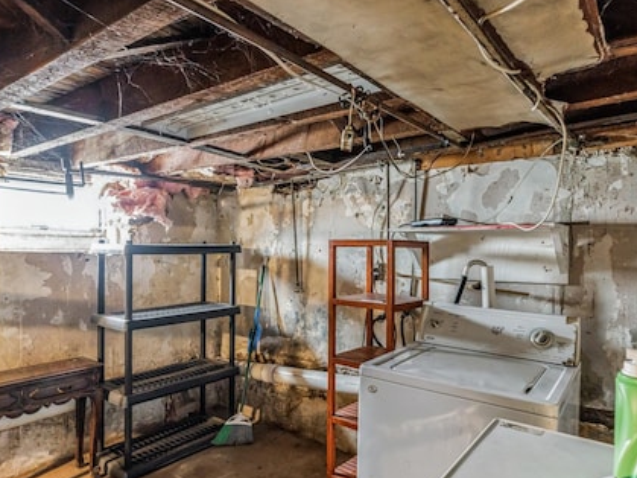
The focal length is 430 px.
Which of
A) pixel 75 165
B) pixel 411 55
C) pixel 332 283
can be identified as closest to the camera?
pixel 411 55

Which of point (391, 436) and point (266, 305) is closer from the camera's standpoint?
point (391, 436)

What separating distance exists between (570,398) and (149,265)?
3017 mm

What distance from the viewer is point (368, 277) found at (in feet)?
8.66

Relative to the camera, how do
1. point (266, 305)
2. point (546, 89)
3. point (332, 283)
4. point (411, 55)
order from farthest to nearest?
point (266, 305), point (332, 283), point (546, 89), point (411, 55)

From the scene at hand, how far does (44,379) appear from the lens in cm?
267

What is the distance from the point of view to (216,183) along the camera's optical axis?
148 inches

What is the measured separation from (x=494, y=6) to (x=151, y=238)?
10.3 ft

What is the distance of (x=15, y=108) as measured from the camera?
1.92 meters

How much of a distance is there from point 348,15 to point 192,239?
3074 mm

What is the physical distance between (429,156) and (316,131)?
77 cm

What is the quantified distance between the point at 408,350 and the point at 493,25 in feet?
4.94

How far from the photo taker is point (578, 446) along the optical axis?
1058 mm

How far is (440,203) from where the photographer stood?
265cm

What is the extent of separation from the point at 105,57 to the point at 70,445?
2.88 metres

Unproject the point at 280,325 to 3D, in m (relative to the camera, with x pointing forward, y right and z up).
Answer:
(3.49, -0.31, -0.70)

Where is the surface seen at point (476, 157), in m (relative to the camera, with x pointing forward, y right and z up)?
(2.50, 0.92, 0.47)

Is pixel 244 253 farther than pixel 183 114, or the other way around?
pixel 244 253

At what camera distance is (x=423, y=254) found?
2409 mm

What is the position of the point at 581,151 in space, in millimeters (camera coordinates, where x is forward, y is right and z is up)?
(2181, 1344, 444)

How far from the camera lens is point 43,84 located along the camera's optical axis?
146 centimetres

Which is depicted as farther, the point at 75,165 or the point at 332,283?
the point at 75,165

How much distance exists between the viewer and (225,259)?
3932mm
